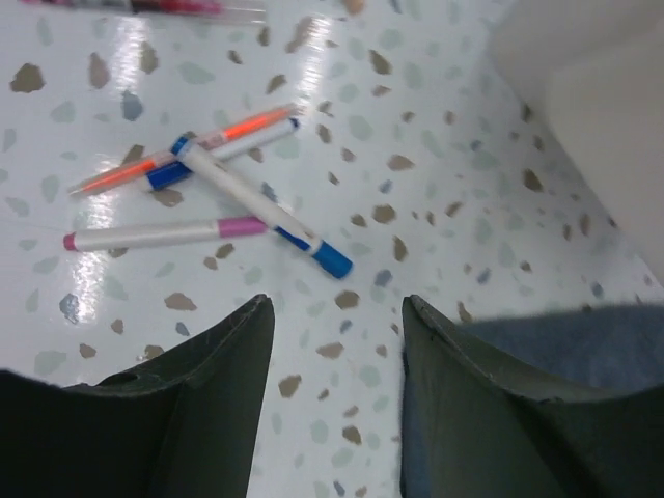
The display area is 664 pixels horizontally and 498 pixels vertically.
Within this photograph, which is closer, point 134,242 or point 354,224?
point 134,242

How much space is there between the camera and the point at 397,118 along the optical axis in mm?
308

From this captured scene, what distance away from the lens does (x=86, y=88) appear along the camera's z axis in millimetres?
250

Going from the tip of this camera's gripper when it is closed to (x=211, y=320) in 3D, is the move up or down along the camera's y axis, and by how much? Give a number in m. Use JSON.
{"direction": "down", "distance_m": 0.027}

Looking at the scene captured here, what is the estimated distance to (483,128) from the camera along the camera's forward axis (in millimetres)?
330

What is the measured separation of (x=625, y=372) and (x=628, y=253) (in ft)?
0.377

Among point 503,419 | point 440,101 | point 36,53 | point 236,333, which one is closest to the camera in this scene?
point 503,419

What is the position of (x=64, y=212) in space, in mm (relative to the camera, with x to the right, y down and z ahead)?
(-173, -27, 253)

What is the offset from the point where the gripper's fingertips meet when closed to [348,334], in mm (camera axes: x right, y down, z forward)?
(7, 43, 166)

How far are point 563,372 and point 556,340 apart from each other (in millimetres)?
32

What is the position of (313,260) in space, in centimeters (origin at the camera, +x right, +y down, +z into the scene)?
(-2.0, 0.4, 30.2)

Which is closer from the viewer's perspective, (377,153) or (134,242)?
(134,242)

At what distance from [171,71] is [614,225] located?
396 mm

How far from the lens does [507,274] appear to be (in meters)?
0.351

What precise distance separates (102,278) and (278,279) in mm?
115

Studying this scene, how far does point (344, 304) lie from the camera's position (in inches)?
12.28

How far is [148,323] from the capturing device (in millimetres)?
274

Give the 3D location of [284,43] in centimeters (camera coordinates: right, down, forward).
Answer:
(-3.8, -14.7, 28.0)

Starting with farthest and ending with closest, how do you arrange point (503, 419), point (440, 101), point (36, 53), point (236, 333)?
point (440, 101), point (36, 53), point (236, 333), point (503, 419)

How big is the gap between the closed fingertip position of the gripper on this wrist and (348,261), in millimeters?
148

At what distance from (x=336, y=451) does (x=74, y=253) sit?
0.238 metres

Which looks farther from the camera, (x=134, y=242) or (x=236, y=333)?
(x=134, y=242)

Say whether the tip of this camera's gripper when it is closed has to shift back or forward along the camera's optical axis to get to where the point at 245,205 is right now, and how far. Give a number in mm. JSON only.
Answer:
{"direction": "forward", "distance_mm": 120}

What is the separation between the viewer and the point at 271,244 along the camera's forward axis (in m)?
0.292

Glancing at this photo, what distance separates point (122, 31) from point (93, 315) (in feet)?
0.595

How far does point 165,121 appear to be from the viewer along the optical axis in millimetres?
264

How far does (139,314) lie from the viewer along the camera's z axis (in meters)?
0.272
